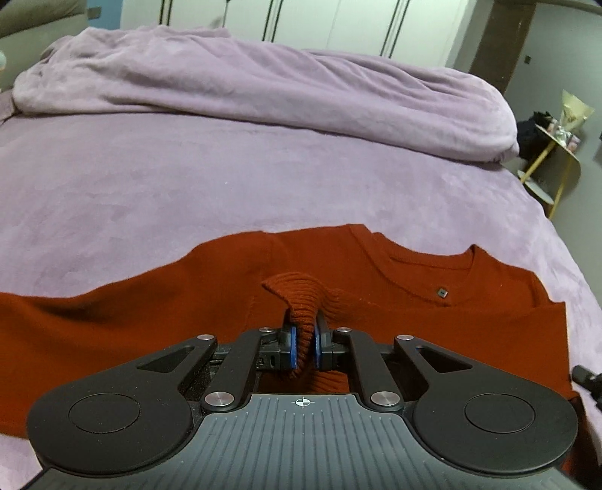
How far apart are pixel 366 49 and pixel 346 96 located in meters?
1.45

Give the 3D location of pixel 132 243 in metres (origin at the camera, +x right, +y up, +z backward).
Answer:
(-0.166, 0.007, -0.242)

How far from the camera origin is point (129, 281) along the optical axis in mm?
195

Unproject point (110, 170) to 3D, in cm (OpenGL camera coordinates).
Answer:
(-26.5, 11.0, -31.4)

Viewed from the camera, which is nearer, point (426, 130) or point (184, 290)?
point (184, 290)

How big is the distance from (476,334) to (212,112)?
0.54 meters

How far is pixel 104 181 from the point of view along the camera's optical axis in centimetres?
29.6

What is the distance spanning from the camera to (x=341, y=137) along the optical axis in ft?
1.69

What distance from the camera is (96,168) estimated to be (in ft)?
1.02

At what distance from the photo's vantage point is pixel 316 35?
1460 mm

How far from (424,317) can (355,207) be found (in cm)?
17.9

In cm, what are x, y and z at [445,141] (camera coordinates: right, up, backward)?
(32.5, 24.7, -54.9)

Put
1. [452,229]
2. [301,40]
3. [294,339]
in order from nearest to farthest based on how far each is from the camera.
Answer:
1. [294,339]
2. [452,229]
3. [301,40]

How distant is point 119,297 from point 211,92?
17.77 inches

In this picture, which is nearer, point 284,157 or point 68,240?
point 68,240

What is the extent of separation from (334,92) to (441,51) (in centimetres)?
163.1

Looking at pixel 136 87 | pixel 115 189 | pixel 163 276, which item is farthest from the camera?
pixel 136 87

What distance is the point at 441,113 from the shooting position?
1.901 ft

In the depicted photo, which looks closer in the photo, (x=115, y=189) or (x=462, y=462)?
(x=462, y=462)

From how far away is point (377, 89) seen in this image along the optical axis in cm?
60.9

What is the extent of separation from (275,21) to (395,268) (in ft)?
6.21

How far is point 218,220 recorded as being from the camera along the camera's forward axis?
0.29 meters

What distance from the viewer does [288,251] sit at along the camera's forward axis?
26.4 cm
